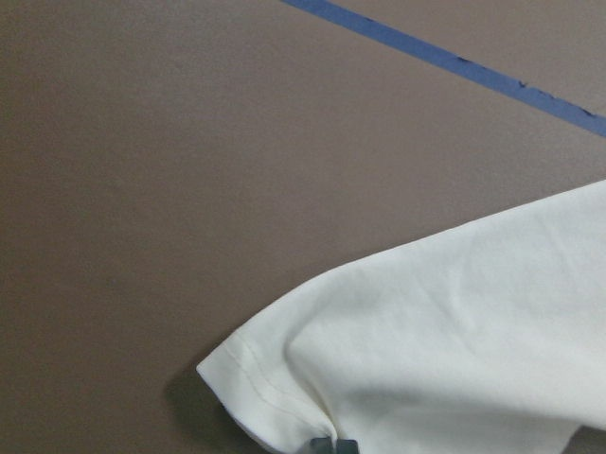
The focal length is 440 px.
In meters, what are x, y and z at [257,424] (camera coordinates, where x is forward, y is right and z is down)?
(0.157, -0.017, 0.069)

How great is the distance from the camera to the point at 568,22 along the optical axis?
0.701 ft

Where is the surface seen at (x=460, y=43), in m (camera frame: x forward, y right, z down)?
(0.208, 0.074, -0.088)

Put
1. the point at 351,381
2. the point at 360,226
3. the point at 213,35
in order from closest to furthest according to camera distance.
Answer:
the point at 351,381, the point at 360,226, the point at 213,35

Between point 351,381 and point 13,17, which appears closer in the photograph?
point 351,381

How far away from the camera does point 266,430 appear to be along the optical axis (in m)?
0.16

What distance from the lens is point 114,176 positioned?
0.18 metres

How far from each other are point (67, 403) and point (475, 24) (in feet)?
0.79

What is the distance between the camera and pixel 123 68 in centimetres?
19.8

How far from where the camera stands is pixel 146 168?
18.6 cm

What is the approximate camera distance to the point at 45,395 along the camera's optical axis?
6.39 inches

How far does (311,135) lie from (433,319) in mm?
92

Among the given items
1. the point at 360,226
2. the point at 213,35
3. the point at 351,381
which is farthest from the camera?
the point at 213,35

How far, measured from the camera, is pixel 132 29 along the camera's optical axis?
20.3 cm

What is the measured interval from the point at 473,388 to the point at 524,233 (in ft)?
0.22

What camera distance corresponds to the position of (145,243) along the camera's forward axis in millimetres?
178

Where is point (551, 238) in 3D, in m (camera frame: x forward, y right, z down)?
(0.184, 0.104, 0.004)

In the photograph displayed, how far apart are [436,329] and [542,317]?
1.73 inches

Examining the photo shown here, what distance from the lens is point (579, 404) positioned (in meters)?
0.16

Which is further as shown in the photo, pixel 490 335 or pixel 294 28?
pixel 294 28

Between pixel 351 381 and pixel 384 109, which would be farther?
pixel 384 109

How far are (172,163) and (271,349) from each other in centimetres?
8.8

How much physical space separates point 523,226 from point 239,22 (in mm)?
157
